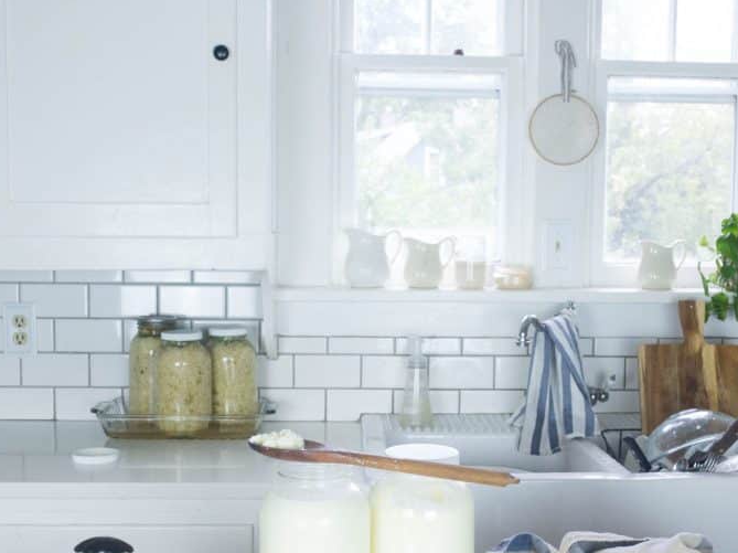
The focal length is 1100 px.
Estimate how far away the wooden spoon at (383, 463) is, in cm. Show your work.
Edge pixels: (248, 444), (518, 478)
Physical size across the view: about 31.5 cm
Apparent size = sqrt((518 - 248)^2 + (478 - 444)^2) = 272 px
Depth = focal length * physical size / apparent size = 1100 * 31.5 / 272 = 127.4 cm
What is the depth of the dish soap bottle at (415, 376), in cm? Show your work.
Edge pixels: (415, 335), (415, 428)
Physical size across the view: about 24.0 cm
Apparent size = 428 - 335 = 93 px
Depth = focal length * physical size / apparent size = 1100 * 24.0 / 93 = 283.9 cm
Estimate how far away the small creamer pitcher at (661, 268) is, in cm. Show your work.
Edge pixels: (661, 242), (661, 291)
Physical size across the view: about 12.9 cm
Apparent size = 291 - 242 = 49 px
Depth = focal length * physical size / apparent size = 1100 * 12.9 / 49 = 289.6 cm
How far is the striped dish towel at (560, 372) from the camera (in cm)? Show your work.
Edge pixels: (529, 315), (556, 453)
Physical size across the view: about 34.6 cm
Apparent size = sqrt((556 - 529)^2 + (453 - 315)^2) = 141 px
Depth = focal length * physical size / apparent size = 1100 * 34.6 / 141 = 269.9 cm
